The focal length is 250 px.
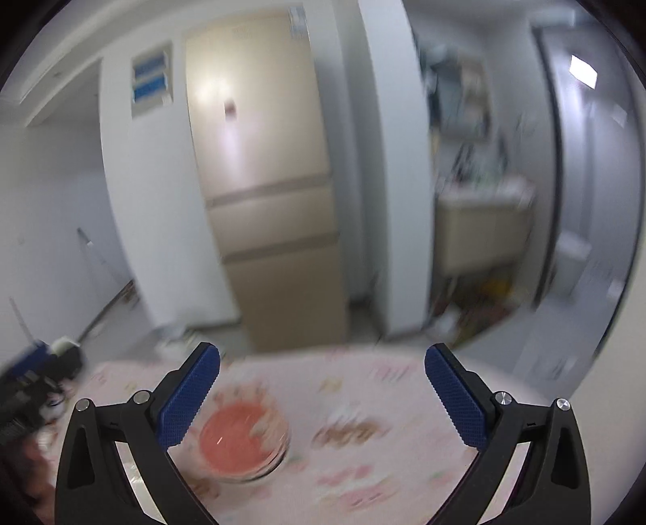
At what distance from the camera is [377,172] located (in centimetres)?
109.0

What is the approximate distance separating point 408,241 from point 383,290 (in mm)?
333

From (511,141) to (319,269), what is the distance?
1698 mm

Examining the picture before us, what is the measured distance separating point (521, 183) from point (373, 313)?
1359 mm

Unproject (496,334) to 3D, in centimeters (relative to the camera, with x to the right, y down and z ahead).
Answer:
(107.8, 38.8, 123.1)

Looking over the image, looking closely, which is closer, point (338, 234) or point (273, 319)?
point (338, 234)

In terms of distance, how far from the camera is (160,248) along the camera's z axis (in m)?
1.394

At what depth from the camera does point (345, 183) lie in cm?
141.1

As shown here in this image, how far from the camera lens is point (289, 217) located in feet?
3.098

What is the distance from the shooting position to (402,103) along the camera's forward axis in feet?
2.804

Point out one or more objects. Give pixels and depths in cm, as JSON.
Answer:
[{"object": "tablecloth", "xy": [404, 436], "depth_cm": 26.0}]

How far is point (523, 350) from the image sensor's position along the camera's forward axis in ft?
3.465

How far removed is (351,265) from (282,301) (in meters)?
0.691

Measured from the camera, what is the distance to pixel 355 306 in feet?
5.818

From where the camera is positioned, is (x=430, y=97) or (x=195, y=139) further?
(x=430, y=97)

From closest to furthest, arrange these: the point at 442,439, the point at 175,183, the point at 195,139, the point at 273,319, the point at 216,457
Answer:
the point at 216,457 → the point at 442,439 → the point at 195,139 → the point at 273,319 → the point at 175,183

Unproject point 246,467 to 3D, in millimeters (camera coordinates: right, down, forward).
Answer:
(-91, 231, 216)

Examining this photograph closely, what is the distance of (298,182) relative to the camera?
2.927 feet
